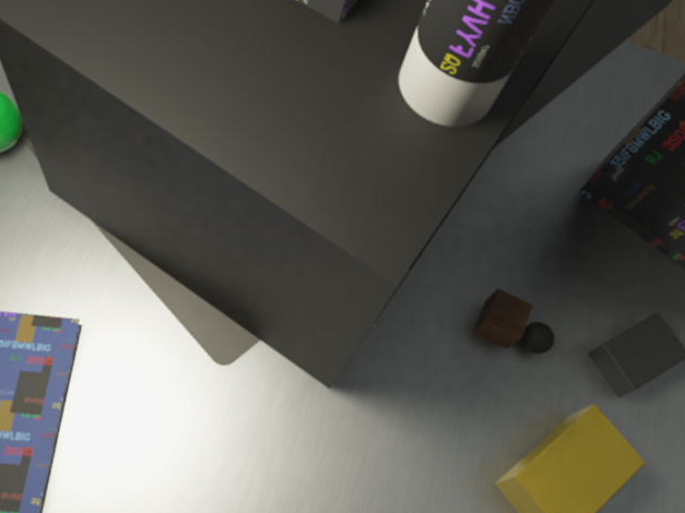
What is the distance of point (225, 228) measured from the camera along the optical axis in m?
0.435

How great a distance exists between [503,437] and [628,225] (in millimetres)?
252

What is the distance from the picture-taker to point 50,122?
1.535ft

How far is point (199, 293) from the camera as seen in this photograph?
22.09 inches

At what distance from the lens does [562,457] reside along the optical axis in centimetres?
52.7

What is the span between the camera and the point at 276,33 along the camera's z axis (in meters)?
0.426

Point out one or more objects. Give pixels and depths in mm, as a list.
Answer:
- cube [503, 319]: 577 mm
- ball [538, 337]: 584 mm
- block [570, 475]: 522 mm

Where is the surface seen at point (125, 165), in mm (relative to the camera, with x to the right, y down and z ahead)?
(-143, -60, 450)

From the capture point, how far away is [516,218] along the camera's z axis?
66.1 centimetres

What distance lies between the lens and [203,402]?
535mm

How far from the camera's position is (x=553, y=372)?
600 millimetres

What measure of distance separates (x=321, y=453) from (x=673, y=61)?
1.946ft

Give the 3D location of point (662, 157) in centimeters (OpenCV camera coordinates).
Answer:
(27.1, -8.4, 60.0)

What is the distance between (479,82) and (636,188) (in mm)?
322
